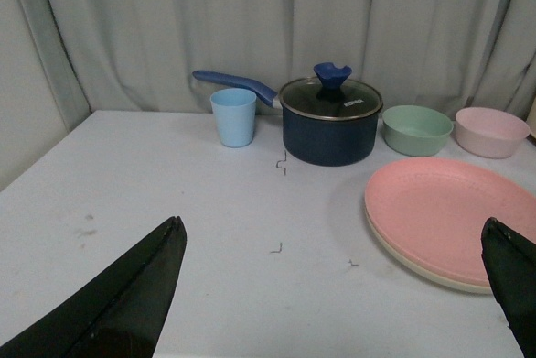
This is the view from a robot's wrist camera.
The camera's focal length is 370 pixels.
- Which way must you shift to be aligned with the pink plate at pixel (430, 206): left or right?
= right
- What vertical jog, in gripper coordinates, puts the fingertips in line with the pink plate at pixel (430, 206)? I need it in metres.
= 0.249 down
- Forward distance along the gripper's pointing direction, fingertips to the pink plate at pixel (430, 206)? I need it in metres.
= 0.305
